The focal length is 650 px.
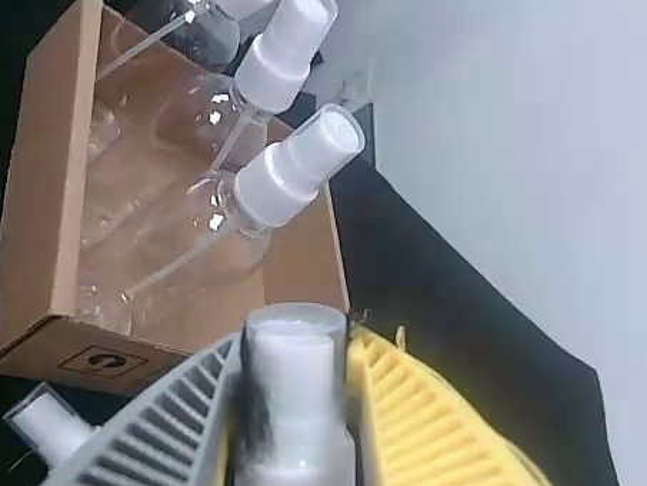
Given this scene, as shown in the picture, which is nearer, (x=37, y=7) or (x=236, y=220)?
(x=236, y=220)

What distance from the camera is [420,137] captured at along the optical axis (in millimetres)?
1353

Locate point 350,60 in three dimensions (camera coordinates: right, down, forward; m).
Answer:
(0.070, -0.464, 1.663)

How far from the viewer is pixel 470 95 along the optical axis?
1.258 meters

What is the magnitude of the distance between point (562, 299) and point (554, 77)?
39.8cm

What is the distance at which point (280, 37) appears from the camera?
0.770ft

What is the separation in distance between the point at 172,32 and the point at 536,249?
2.845 ft

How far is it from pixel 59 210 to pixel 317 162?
0.097 meters

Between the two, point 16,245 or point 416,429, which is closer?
point 416,429

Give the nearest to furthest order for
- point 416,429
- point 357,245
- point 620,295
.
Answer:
point 416,429 → point 357,245 → point 620,295

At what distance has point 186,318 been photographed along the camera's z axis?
1.026 ft

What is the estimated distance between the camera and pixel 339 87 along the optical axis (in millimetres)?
1668

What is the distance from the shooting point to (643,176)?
3.111 ft

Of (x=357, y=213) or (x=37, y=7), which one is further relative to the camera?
(x=357, y=213)

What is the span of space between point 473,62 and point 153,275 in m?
1.105

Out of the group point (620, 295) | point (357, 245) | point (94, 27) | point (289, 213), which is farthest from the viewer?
point (620, 295)

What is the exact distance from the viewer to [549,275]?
1004 millimetres

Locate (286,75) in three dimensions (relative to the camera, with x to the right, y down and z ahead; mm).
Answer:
(-14, -61, 239)

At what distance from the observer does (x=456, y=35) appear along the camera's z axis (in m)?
1.342

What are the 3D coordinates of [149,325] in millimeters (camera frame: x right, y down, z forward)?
(-78, 37, 293)

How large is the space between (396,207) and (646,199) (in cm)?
54.4

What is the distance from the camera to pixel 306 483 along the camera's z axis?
4.40 inches

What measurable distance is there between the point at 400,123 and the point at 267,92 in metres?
1.216
